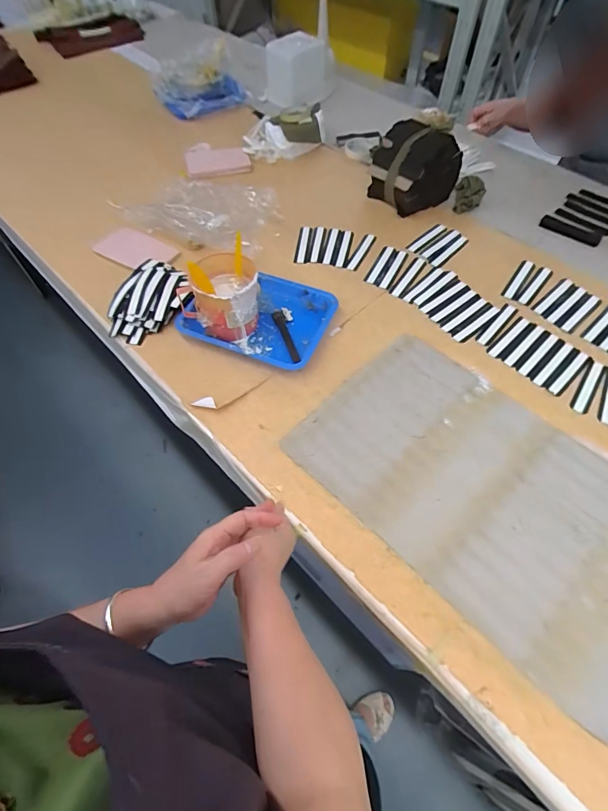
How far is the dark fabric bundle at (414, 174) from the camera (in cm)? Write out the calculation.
Opposite edges: (431, 127), (397, 214)
Actual span: about 23.6 cm
Span in pixels = sqrt((431 - 397)^2 + (214 - 127)^2) = 93 px
Focal length: about 400 px
Depth = focal length * actual span / span in pixels = 400 * 23.6 / 93 = 101.5 cm
